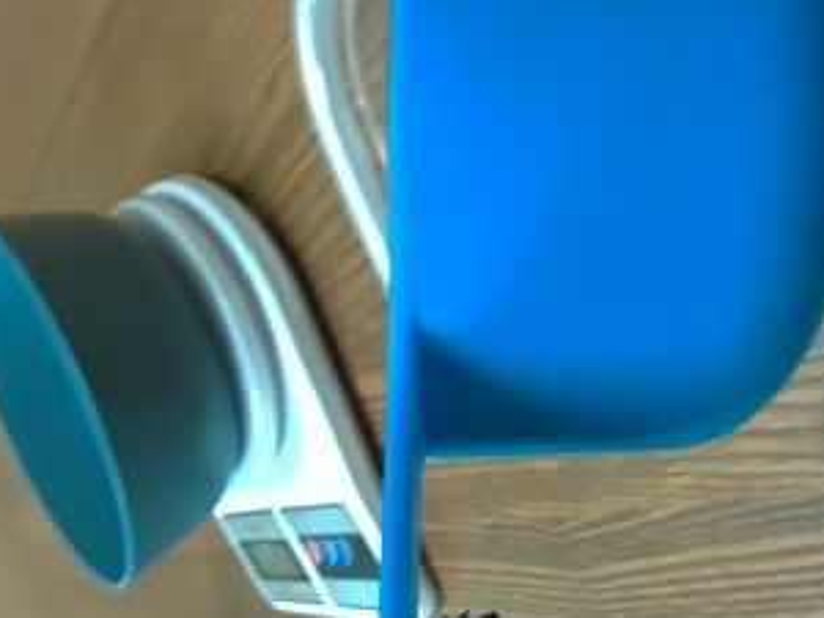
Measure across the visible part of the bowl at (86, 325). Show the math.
Real size ≈ 13.8 cm
Edge pixels: (25, 214), (185, 533)
Apparent size = √((185 - 25)² + (533 - 214)²) = 357 px
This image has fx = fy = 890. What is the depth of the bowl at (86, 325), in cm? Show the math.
Depth = focal length × real size / apparent size = 890 × 13.8 / 357 = 34.4 cm
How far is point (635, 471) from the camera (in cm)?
26.6
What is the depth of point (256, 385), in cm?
36.0
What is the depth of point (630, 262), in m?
0.090
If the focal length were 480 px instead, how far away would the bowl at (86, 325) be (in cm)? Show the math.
Depth = focal length × real size / apparent size = 480 × 13.8 / 357 = 18.6 cm
